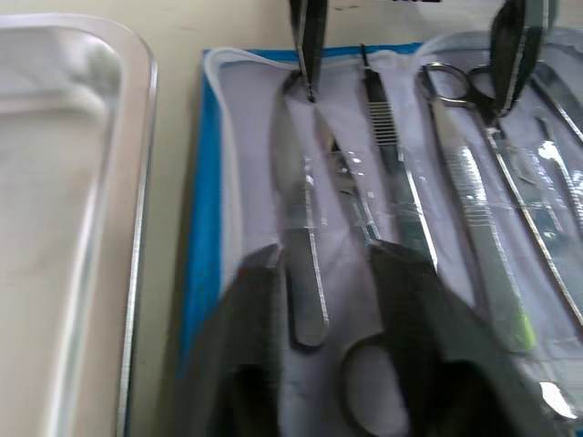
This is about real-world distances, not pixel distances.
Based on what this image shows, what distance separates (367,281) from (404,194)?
38 millimetres

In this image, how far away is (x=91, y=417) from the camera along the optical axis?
7.3 centimetres

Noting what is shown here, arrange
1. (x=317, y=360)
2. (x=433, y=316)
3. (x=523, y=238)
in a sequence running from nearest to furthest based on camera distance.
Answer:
(x=433, y=316), (x=317, y=360), (x=523, y=238)

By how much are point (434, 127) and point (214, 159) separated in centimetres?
8.7

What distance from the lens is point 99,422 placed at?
0.072m

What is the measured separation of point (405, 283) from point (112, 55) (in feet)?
0.441

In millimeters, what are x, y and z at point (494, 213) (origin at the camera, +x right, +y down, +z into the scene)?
(68, -1, 120)

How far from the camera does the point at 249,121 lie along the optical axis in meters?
0.141

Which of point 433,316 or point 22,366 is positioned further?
point 22,366

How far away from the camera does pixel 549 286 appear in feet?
0.351

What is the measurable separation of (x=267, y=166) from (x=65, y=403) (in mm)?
91

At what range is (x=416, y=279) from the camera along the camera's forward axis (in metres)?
0.075

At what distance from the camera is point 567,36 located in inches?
6.85

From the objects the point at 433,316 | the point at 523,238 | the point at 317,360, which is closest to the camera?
the point at 433,316

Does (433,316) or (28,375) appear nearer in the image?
(433,316)

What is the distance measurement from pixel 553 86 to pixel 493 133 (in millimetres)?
43

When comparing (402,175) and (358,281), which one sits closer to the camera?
(358,281)

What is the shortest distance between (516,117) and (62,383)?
183mm

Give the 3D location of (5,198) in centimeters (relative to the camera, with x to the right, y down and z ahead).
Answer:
(-10.8, -0.7, 13.1)

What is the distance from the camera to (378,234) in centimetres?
11.4

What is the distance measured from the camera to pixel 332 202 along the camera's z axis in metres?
0.120

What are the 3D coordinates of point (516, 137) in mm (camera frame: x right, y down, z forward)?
(88, -32, 139)

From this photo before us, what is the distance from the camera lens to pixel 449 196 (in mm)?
125
